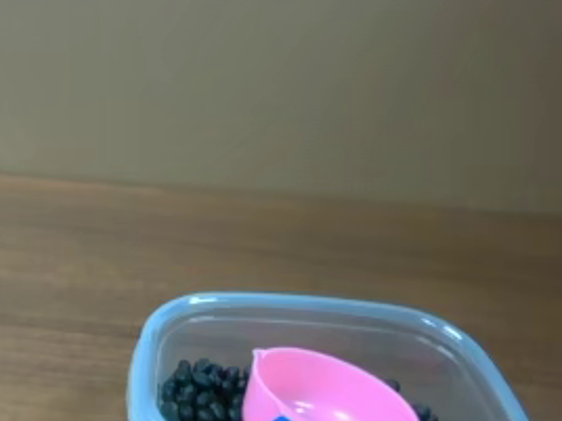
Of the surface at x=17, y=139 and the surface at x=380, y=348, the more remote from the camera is the surface at x=17, y=139.
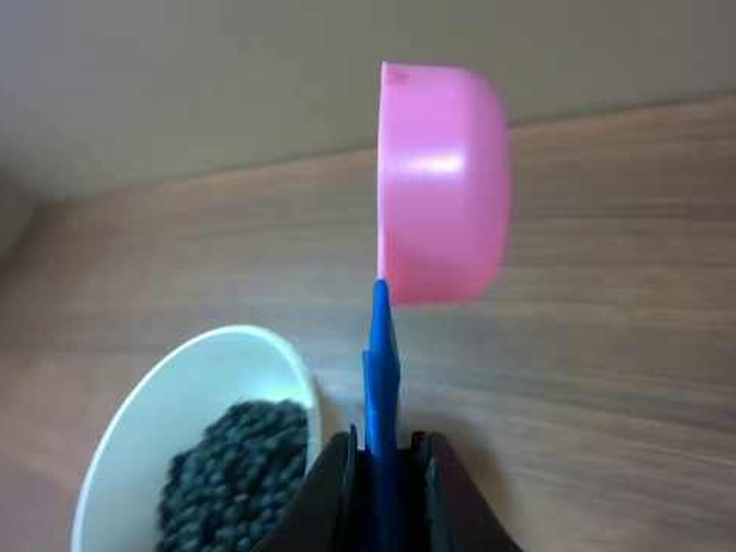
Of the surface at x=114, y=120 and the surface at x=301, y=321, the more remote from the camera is the surface at x=114, y=120.
